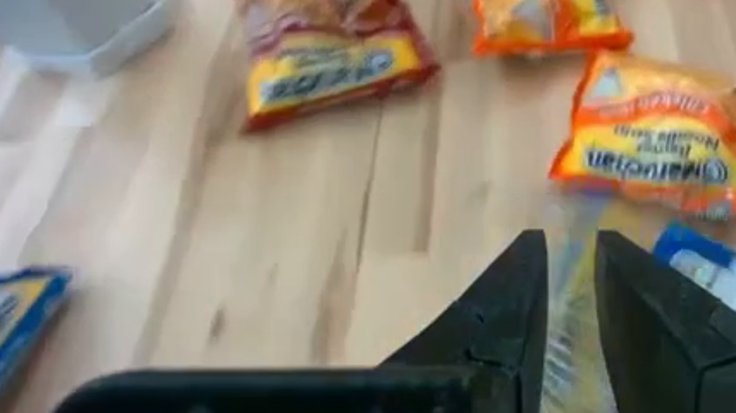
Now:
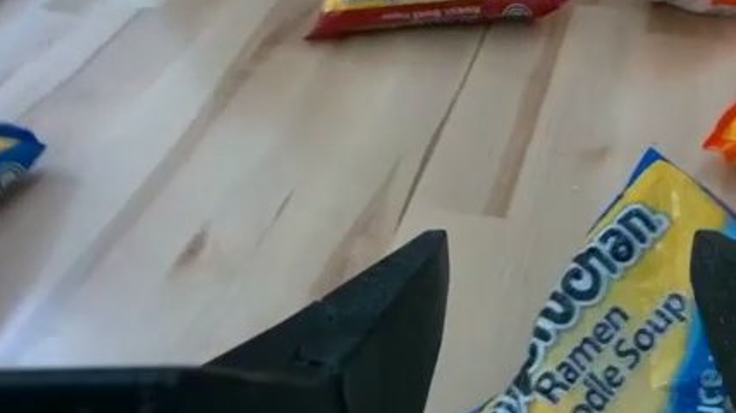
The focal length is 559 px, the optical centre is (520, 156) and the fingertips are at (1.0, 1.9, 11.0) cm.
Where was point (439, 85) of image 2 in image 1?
[357, 155]
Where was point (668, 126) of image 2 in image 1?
[524, 160]
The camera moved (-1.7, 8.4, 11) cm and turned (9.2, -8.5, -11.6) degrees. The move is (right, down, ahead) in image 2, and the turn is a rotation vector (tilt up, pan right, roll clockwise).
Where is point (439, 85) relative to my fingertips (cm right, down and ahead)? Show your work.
Same point in image 1: (357, 155)
Lens distortion: small
Corrected for the turn = (357, 155) rotated by (-9.2, 8.5, 11.6) degrees = (437, 220)
Shift in y = 220 − 85 = 135 px
Pixels from centre = 220 − 156 = 64 px
Depth = (focal length × move down − pixels from centre × move ahead) / shift = (559 × 8.4 − 64 × 11) / 135 = (4695.6 − 704) / 135 = 3991.6 / 135 = 29.6 cm
Right of the camera = (x − centre x) × depth / focal length = (439 − 520) × 29.6 / 559 = -4.3 cm
Down from the camera = (y − centre y) × depth / focal length = (85 − 156) × 29.6 / 559 = -3.8 cm
Offset = (right, down, depth) − fingertips = (-4.3, -3.8, 29.6) − (1.0, 1.9, 11.0) = (-5.3, -5.7, 18.6) cm
Is that point where the fingertips would close? no
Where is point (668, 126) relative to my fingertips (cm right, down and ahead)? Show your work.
Same point in image 1: (524, 160)
Lens distortion: small
Corrected for the turn = (524, 160) rotated by (-9.2, 8.5, 11.6) degrees = (598, 260)
Shift in y = 260 − 126 = 134 px
Pixels from centre = 260 − 156 = 104 px
Depth = (focal length × move down − pixels from centre × move ahead) / shift = (559 × 8.4 − 104 × 11) / 134 = (4695.6 − 1144) / 134 = 3551.6 / 134 = 26.5 cm
Right of the camera = (x − centre x) × depth / focal length = (668 − 520) × 26.5 / 559 = 7.0 cm
Down from the camera = (y − centre y) × depth / focal length = (126 − 156) × 26.5 / 559 = -1.4 cm
Offset = (right, down, depth) − fingertips = (7.0, -1.4, 26.5) − (1.0, 1.9, 11.0) = (6.0, -3.3, 15.5) cm
Is that point where the fingertips would close? no
